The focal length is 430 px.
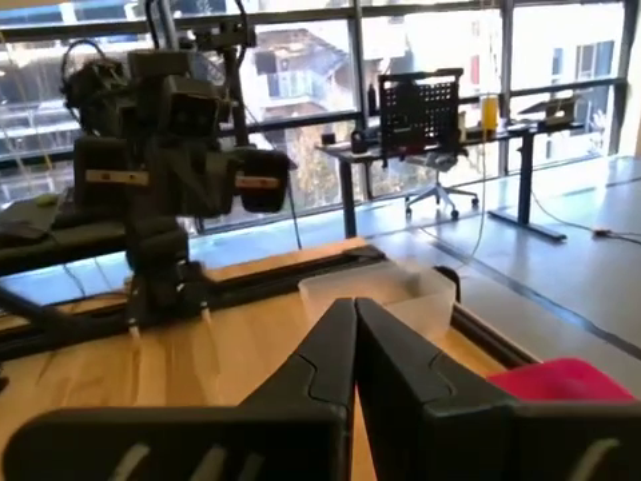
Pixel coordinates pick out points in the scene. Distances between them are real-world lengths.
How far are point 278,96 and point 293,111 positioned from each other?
164mm

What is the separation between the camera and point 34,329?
2.124 ft

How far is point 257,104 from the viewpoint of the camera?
345.7 centimetres

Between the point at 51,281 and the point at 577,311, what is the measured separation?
2.225 meters

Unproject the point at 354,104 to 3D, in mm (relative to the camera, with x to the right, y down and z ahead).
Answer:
(286, -1146, 3664)

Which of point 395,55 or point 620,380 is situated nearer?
point 620,380

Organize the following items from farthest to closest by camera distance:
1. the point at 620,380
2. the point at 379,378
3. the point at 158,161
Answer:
the point at 620,380 → the point at 158,161 → the point at 379,378

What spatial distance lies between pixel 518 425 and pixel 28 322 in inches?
31.48

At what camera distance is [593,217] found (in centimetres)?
328.5

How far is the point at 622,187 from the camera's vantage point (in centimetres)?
387.8

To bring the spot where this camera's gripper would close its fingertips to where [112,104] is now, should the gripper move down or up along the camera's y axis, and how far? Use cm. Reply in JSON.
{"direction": "up", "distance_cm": 18.7}

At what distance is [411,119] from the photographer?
2445mm

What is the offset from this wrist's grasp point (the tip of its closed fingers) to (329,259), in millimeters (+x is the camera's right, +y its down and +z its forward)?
(6, 17, 699)

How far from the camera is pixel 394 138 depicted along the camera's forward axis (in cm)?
245.1

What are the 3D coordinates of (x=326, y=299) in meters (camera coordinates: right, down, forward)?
(0.008, 0.087, 0.636)

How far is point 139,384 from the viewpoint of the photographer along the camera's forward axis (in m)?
0.531

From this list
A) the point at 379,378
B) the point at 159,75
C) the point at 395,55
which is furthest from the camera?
the point at 395,55

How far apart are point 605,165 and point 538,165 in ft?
2.572

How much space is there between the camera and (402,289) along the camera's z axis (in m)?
0.665

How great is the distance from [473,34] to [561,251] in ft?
7.142

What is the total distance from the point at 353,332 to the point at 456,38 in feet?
14.041

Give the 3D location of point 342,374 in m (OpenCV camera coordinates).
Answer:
(0.003, 0.021, 0.067)

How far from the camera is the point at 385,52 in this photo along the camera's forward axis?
3642 mm

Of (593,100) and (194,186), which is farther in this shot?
(593,100)

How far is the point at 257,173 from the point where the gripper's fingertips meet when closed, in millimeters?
314

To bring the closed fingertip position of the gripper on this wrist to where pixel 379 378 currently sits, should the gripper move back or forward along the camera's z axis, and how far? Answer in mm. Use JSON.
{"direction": "back", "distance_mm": 30}

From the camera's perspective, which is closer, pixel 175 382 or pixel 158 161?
pixel 158 161
